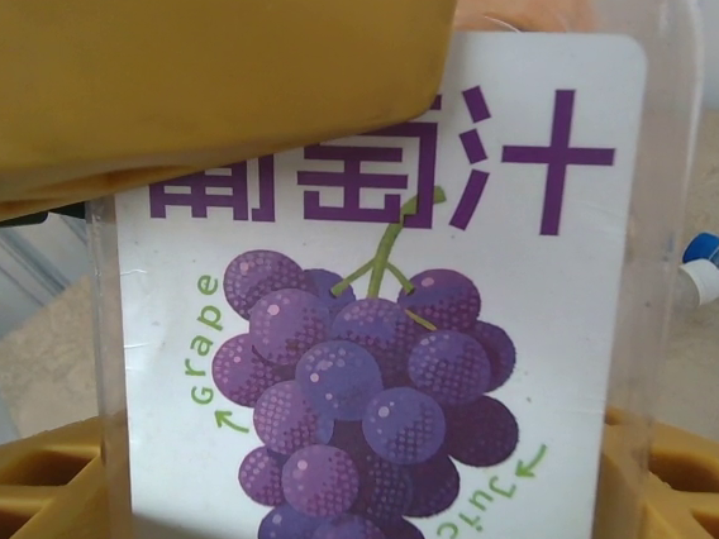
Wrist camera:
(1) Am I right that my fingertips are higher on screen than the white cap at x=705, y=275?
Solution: no
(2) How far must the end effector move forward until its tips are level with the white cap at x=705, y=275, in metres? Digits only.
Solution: 0.238
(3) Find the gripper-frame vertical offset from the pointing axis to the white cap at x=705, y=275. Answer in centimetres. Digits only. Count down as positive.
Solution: 10.7
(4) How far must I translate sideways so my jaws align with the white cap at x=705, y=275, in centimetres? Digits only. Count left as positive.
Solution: -24.2
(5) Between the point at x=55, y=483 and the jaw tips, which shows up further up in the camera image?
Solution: the jaw tips
